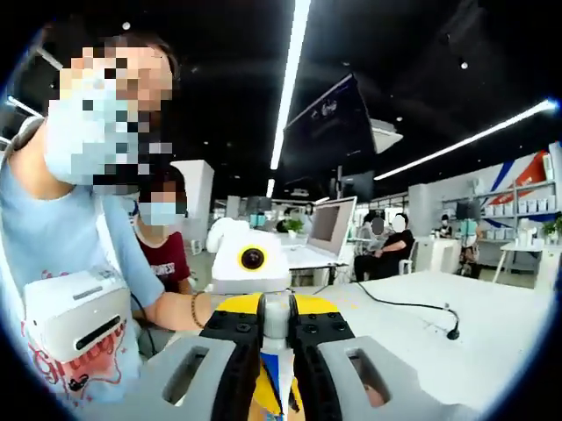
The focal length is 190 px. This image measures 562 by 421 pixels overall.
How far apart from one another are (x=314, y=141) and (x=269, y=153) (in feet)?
12.229

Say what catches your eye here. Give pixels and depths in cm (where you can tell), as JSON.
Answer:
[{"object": "black cable", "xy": [413, 304]}, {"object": "white cap", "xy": [275, 309], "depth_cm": 9.6}, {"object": "table", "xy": [439, 342]}, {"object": "open laptop", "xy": [327, 230], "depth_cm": 78.5}]

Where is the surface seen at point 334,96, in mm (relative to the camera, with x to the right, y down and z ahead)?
(234, -486, 649)

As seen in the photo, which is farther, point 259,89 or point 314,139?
point 259,89

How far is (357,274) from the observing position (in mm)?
2193

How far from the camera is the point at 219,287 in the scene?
16.3cm

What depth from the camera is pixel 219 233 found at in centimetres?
19.1

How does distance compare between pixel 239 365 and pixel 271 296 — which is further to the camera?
pixel 271 296

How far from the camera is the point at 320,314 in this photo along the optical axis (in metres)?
0.082

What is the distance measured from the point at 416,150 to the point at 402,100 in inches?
71.08

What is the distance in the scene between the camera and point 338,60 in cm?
167.7

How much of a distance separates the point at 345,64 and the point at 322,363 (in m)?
2.705

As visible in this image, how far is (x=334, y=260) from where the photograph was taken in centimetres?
63.1

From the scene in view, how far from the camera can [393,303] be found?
437 mm

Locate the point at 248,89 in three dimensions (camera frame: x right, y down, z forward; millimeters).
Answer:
(-438, -1826, 2314)

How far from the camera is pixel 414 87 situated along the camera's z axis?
1.656 metres

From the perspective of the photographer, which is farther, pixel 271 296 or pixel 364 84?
pixel 364 84

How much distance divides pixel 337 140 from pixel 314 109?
0.774 ft
